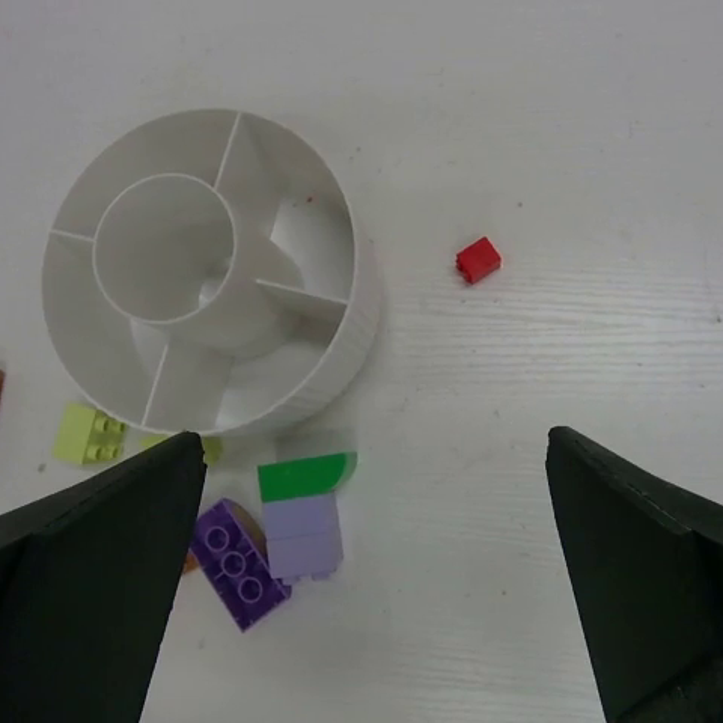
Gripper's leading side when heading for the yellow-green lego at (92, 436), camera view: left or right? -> left
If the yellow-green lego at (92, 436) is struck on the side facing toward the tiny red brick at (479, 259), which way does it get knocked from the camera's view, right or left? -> left
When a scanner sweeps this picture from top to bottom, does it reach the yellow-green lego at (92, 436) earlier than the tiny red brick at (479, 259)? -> no
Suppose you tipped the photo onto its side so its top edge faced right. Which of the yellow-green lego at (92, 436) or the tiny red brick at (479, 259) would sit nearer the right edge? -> the tiny red brick
